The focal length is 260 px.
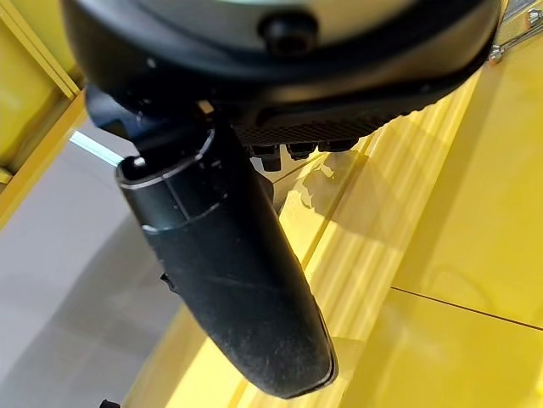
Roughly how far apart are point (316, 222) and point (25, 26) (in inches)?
18.14

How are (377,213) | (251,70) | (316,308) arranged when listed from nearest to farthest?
(251,70) → (316,308) → (377,213)

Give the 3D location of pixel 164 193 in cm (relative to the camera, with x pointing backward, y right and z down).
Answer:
(-4.8, -2.0, -0.3)

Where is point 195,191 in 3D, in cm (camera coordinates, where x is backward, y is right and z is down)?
(-4.8, -1.4, -0.4)

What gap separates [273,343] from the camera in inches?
2.52

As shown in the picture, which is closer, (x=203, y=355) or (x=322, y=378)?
(x=322, y=378)

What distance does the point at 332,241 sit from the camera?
12.4 cm

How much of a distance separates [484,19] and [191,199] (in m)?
0.06

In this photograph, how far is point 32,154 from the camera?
42.0 centimetres

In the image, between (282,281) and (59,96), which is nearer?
(282,281)

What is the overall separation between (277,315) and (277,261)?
0.045 feet

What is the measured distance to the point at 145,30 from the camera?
4.1 centimetres

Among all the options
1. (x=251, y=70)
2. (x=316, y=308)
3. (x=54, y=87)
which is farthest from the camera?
(x=54, y=87)

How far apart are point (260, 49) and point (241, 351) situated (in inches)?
2.57

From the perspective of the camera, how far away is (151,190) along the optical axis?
0.156ft

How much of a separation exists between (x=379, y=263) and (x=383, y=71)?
0.318 feet

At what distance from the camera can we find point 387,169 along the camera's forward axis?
13.3 cm

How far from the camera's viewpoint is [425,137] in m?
0.14

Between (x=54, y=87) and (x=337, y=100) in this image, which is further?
(x=54, y=87)

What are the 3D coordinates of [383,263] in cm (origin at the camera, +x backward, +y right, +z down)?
(-12.4, 5.5, 2.5)

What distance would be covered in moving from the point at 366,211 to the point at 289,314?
81 mm

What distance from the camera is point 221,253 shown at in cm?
5.3

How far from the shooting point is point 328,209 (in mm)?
130
